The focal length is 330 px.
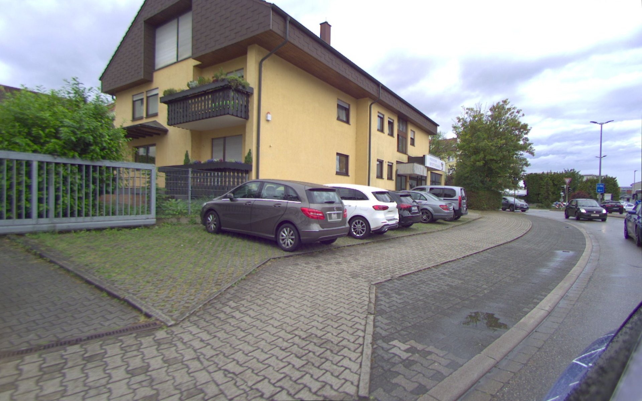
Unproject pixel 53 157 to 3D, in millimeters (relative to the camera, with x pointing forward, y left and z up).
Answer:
(7364, 5842, 840)

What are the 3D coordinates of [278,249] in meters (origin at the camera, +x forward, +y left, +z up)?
(7.51, 0.87, -1.14)

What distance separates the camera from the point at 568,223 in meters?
19.4

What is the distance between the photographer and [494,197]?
31.3 m

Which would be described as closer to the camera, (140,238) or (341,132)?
(140,238)

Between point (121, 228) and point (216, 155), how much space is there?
6.99 meters

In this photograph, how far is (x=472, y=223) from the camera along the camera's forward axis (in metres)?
17.0

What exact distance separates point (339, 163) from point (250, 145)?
7.97 m

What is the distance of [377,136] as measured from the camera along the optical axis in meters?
19.9

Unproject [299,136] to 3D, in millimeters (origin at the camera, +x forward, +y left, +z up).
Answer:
(14928, 782, 2626)

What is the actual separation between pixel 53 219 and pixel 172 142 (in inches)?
351

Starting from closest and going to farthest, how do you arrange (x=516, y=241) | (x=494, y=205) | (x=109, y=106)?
(x=109, y=106), (x=516, y=241), (x=494, y=205)

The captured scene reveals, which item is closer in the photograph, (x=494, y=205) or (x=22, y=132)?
(x=22, y=132)

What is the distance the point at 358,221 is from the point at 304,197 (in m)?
3.04

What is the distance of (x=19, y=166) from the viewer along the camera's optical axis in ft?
23.6

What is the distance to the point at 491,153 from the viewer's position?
30261 millimetres

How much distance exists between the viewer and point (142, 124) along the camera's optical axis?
1499cm

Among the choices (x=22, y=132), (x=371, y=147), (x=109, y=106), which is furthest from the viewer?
(x=371, y=147)

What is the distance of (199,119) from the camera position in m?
13.1

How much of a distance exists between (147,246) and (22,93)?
455cm

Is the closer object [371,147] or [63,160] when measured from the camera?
[63,160]

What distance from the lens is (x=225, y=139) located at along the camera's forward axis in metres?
14.4

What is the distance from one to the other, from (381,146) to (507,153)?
56.2ft
